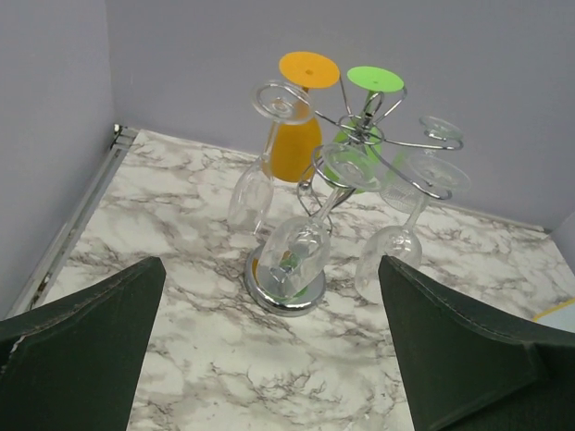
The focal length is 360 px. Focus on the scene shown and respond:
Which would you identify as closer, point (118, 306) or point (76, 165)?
point (118, 306)

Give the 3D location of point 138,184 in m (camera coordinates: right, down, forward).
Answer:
(-0.285, -0.059, 0.693)

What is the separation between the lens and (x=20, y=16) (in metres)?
0.42

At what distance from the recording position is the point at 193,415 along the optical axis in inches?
18.16

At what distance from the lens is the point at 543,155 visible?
0.84 m

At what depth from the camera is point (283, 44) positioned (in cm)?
67.4

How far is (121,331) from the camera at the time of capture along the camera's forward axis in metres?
0.11

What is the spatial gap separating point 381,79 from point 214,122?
431 mm

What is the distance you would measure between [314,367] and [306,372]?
0.01 m

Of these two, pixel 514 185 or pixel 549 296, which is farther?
pixel 514 185

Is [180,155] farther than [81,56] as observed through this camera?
Yes

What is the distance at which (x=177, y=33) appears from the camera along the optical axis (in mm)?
665

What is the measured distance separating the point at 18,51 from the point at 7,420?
50.8cm

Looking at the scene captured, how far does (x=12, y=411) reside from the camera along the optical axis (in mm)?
68

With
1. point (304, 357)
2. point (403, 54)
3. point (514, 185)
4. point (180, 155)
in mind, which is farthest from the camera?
point (514, 185)

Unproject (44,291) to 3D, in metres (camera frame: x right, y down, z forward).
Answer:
(-0.348, 0.110, 0.514)

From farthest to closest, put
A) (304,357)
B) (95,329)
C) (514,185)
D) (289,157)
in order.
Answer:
(514,185), (304,357), (289,157), (95,329)

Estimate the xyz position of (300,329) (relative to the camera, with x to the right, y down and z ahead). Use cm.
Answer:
(2.1, 18.6, 58.6)

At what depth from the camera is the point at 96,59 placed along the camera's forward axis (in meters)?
0.64

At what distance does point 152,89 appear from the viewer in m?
0.75

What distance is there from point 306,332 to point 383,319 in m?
0.15

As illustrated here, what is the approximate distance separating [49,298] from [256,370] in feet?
1.02

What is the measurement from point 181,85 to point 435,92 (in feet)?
1.70
